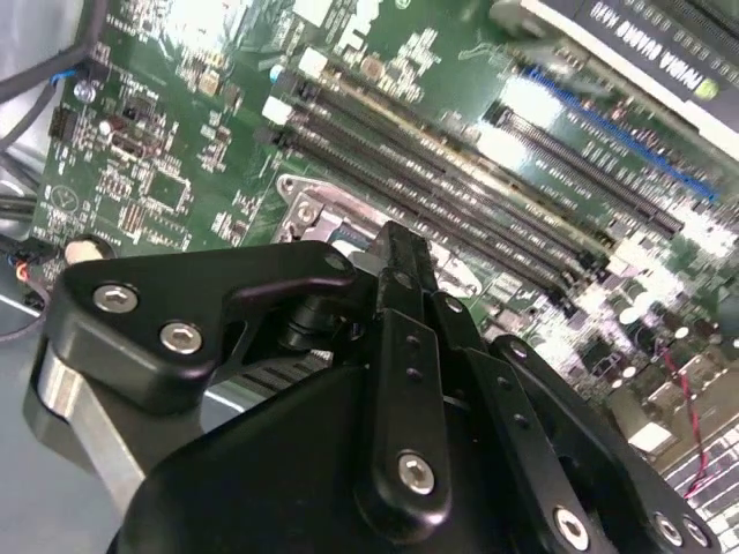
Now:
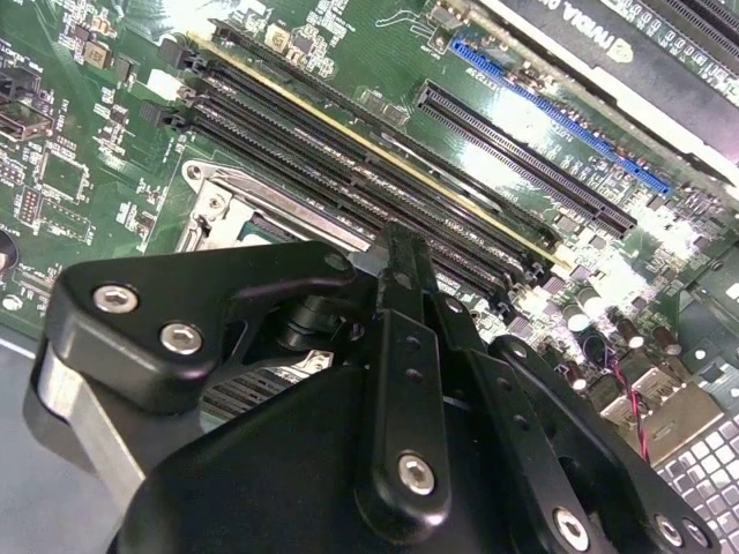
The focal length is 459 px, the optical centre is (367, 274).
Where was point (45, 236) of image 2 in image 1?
[144, 244]
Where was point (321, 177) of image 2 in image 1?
[402, 188]
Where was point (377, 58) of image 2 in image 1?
[458, 84]
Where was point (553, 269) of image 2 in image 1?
[609, 268]
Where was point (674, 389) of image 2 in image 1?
[716, 375]
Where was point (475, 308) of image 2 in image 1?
[533, 305]
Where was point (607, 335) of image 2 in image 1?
[654, 327]
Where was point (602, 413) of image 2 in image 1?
[649, 398]
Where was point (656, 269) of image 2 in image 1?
[698, 267]
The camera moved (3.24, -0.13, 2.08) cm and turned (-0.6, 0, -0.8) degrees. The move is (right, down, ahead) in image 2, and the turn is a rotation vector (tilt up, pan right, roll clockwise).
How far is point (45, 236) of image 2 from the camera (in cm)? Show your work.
Same point in image 1: (144, 244)
Lens distortion: small
With the camera's turn undone = (144, 244) rotated by (0.6, 0, 0.8) degrees = (144, 236)
Parallax in x = 144 − 45 = 99 px
Pixels from centre = 144 − 367 = -223 px
Depth = (focal length × move right − pixels from centre × move ahead) ÷ parallax = (459 × 3.24 − (-223) × 2.08) ÷ 99 = (1487.16 − (-463.84)) ÷ 99 = 1951 ÷ 99 = 19.7 cm
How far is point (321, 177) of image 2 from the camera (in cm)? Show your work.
Same point in image 1: (402, 188)
Lens distortion: small
With the camera's turn undone = (402, 188) rotated by (0.6, 0, 0.8) degrees = (403, 184)
Parallax in x = 403 − 321 = 82 px
Pixels from centre = 403 − 367 = 36 px
Depth = (focal length × move right − pixels from centre × move ahead) ÷ parallax = (459 × 3.24 − 36 × 2.08) ÷ 82 = (1487.16 − 74.88) ÷ 82 = 1412.28 ÷ 82 = 17.2 cm
